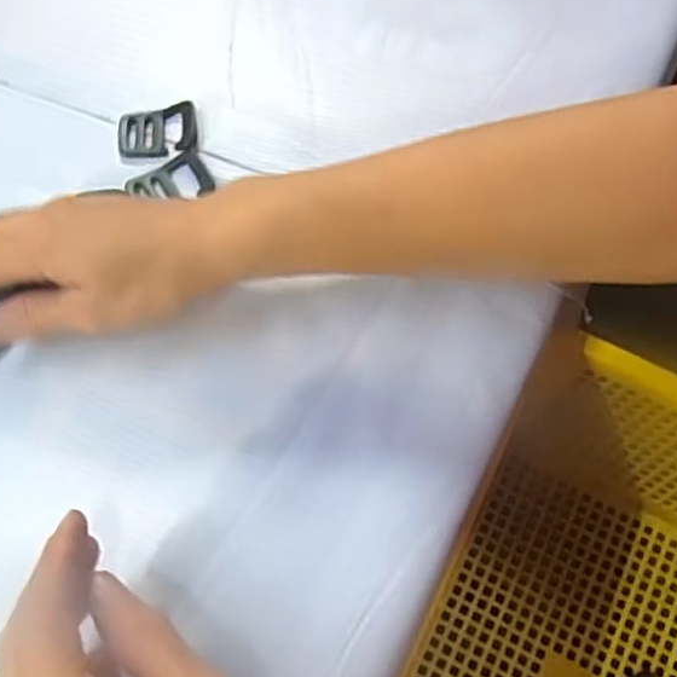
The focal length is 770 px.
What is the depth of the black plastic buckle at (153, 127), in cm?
41.6
